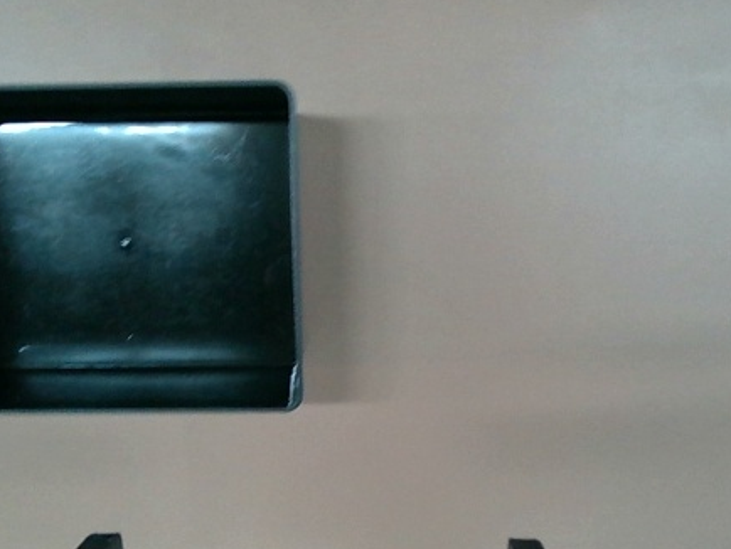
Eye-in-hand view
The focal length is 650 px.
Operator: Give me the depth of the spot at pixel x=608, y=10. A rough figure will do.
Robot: The distance between the lens and the spot at pixel x=608, y=10 is 22 inches.
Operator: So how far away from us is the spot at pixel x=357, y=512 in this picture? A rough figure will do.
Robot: The depth at the spot at pixel x=357, y=512 is 24 inches.
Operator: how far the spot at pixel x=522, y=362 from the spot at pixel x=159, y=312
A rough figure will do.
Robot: The estimated distance from the spot at pixel x=159, y=312 to the spot at pixel x=522, y=362 is 13 inches.
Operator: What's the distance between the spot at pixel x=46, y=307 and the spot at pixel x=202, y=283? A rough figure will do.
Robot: The spot at pixel x=202, y=283 lies at a distance from the spot at pixel x=46, y=307 of about 6 inches.
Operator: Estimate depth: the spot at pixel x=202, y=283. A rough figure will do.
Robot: From the viewpoint of this photo, the spot at pixel x=202, y=283 is 23 inches away.
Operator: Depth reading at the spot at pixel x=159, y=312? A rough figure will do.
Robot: The range from the camera to the spot at pixel x=159, y=312 is 23 inches.
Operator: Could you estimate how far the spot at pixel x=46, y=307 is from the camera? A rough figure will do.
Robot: The camera is separated from the spot at pixel x=46, y=307 by 23 inches.
